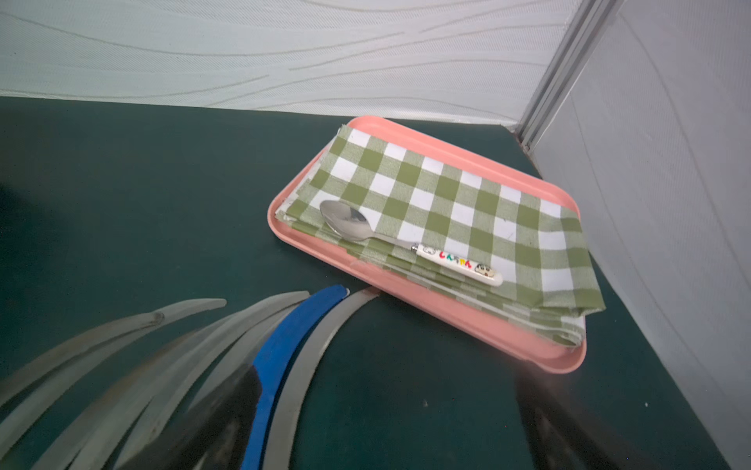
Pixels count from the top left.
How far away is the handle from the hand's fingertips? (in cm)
17.5
